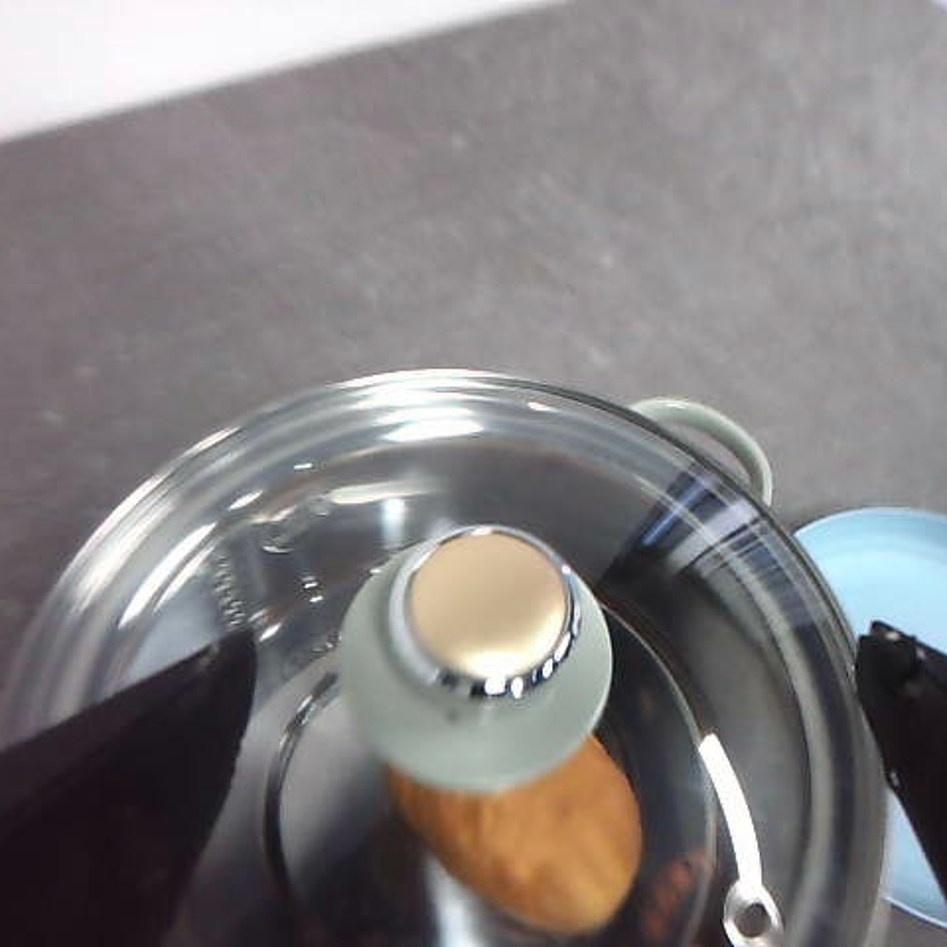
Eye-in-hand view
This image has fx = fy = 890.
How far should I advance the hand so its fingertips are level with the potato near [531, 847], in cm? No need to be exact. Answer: 10 cm
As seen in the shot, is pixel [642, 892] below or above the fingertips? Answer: below
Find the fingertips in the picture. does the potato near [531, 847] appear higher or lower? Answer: lower
